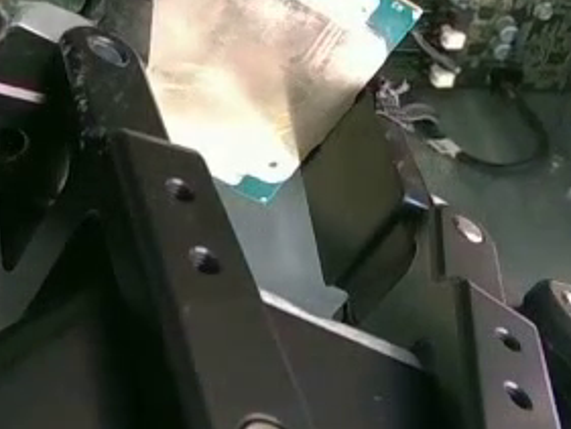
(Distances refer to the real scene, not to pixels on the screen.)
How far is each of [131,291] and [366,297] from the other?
5.5cm

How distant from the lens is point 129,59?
0.11 m

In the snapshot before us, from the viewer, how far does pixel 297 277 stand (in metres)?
0.28

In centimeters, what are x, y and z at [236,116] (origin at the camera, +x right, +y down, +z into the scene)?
(-0.9, -1.8, 15.0)

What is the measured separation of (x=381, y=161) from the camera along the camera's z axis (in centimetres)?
13.7

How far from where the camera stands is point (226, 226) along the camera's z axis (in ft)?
0.28

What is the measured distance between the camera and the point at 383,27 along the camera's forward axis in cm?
14.1

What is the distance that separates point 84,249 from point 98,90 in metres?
0.02

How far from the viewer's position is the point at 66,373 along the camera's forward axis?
69 mm

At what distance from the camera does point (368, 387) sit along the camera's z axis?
3.48 inches

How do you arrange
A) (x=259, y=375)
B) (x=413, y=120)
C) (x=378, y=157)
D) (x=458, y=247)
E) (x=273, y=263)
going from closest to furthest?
1. (x=259, y=375)
2. (x=458, y=247)
3. (x=378, y=157)
4. (x=273, y=263)
5. (x=413, y=120)

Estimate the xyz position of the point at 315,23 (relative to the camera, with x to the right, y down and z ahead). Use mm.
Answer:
(5, -33, 139)

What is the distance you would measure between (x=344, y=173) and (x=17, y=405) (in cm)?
9.0

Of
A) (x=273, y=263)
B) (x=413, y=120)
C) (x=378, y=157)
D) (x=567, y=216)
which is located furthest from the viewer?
(x=413, y=120)

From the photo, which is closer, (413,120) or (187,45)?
(187,45)

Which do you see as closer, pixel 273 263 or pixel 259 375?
pixel 259 375

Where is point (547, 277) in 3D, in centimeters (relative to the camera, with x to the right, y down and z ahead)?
(9.1, 2.1, 30.0)

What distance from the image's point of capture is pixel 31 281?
0.10 metres

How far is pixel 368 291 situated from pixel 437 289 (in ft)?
0.07

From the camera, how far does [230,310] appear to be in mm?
76

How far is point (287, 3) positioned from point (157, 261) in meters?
0.07

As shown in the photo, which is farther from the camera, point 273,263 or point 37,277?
point 273,263

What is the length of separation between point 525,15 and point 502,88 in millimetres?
34
